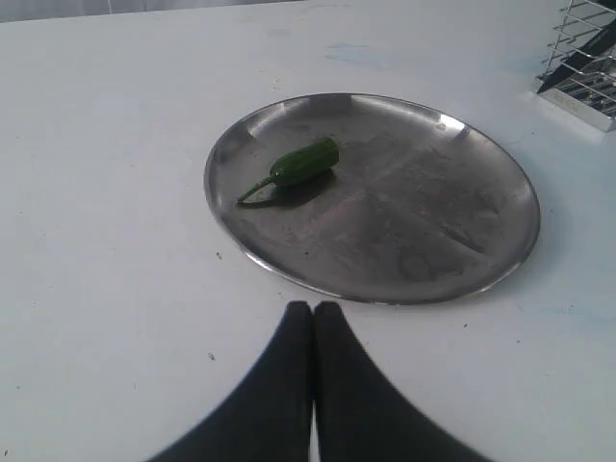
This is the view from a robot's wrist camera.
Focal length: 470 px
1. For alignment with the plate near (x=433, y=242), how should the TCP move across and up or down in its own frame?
right: 0.088 m; down: 0.067 m
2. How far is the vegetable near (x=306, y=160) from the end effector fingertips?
0.255 m
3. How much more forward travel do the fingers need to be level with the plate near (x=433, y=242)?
0.204 m
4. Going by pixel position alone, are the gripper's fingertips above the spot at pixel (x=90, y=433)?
yes
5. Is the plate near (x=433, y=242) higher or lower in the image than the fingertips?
higher
